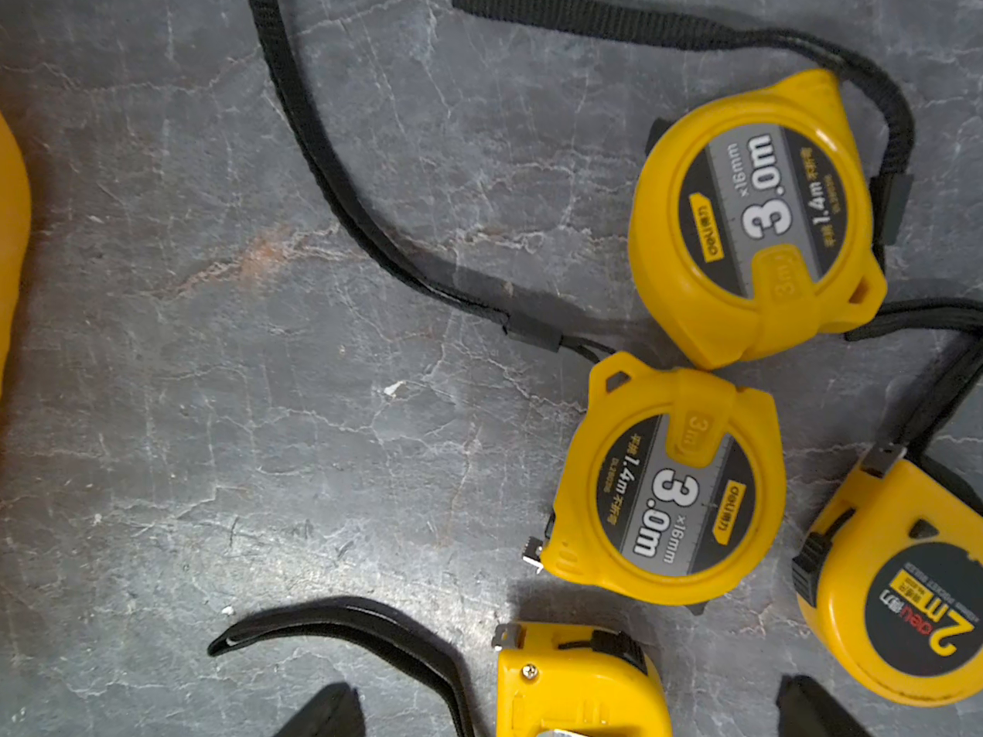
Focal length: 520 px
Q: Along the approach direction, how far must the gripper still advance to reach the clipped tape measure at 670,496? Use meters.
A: 0.052 m forward.
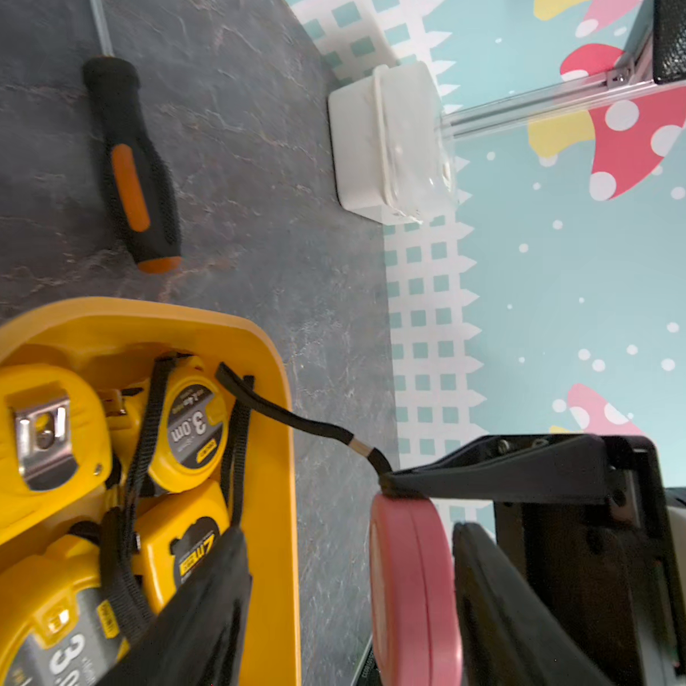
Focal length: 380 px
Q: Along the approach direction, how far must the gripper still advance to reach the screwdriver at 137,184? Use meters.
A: 0.136 m forward.
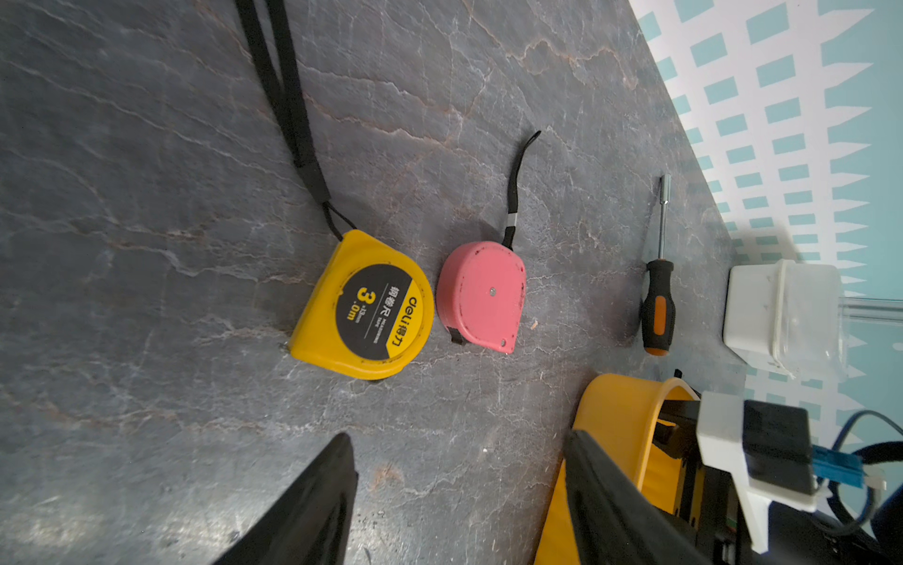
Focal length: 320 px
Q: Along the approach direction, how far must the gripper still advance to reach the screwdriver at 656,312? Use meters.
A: 0.218 m forward.
